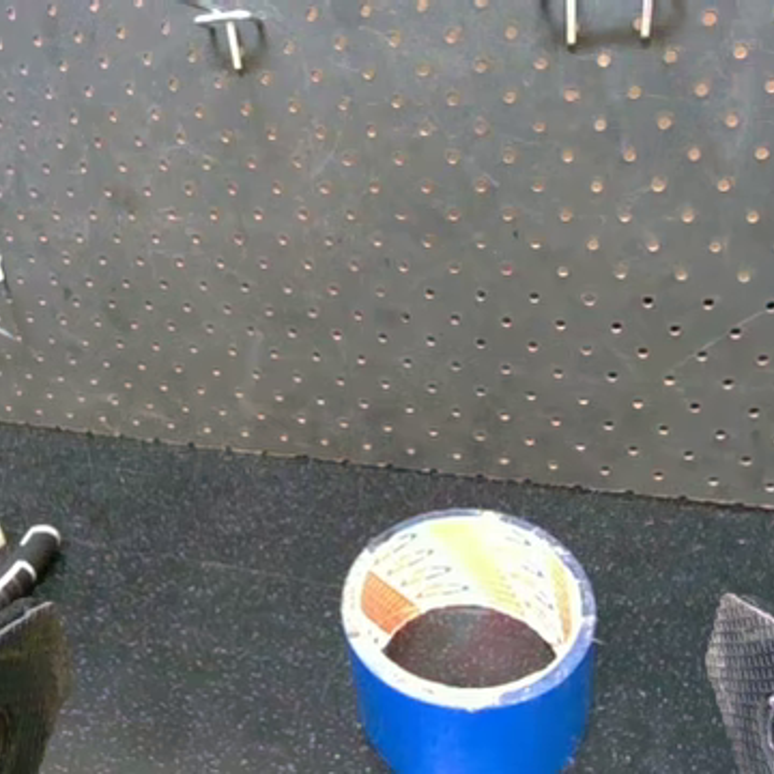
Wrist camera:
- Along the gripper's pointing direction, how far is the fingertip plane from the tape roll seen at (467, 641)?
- about 13.6 centimeters
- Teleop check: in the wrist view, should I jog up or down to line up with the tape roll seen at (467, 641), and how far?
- 15.6 centimeters down
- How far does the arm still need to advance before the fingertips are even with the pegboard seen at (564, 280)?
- about 24.7 centimeters
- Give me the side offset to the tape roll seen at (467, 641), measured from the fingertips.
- 3.0 centimeters right
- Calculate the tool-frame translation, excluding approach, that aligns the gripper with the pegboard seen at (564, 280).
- 7.9 centimeters right; 3.7 centimeters down
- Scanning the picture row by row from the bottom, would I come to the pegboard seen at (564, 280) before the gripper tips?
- no
